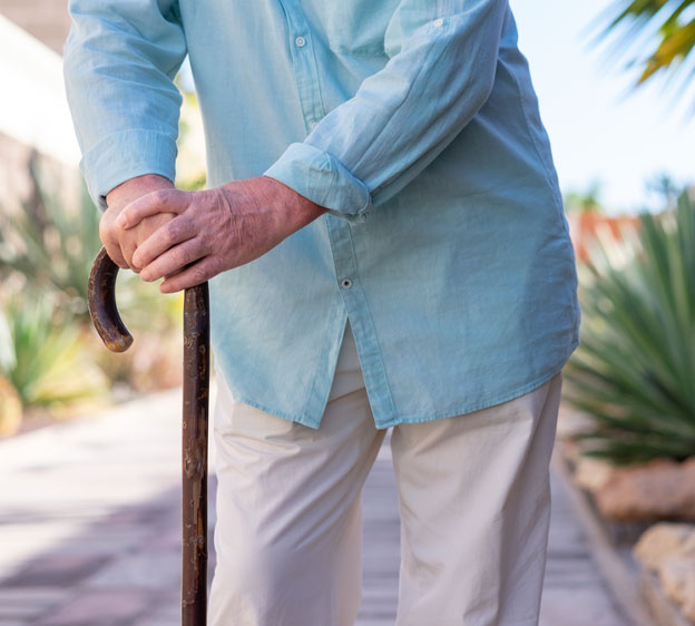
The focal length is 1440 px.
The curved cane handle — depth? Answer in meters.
1.67
